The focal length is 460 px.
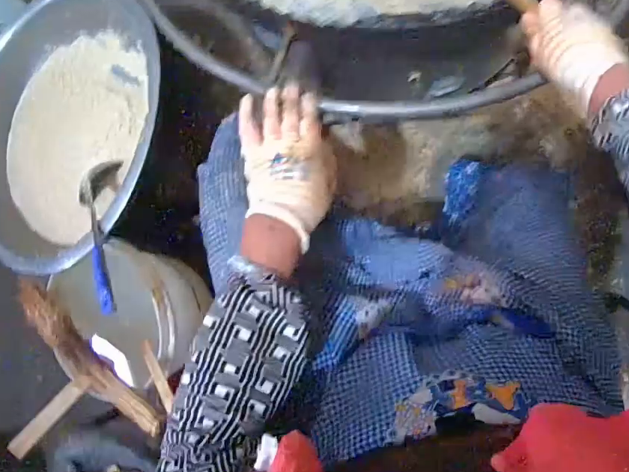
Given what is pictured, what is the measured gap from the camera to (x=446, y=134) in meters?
0.953

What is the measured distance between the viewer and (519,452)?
22.0cm

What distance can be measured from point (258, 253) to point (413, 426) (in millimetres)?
200

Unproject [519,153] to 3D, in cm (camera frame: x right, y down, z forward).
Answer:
(43.9, -17.3, 90.9)

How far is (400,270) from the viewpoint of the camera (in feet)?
1.851

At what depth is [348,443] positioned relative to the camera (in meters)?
0.369

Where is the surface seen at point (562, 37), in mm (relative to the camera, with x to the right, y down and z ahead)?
(224, -180, 350)

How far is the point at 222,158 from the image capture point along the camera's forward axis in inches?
21.40

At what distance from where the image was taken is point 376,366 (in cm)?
42.9

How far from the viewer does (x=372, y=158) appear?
97.2 cm

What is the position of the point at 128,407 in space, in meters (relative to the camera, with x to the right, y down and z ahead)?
(-0.297, 0.269, 0.637)

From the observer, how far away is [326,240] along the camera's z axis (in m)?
0.587

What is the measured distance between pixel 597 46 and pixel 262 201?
34.7 cm

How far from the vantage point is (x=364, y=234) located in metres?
0.595
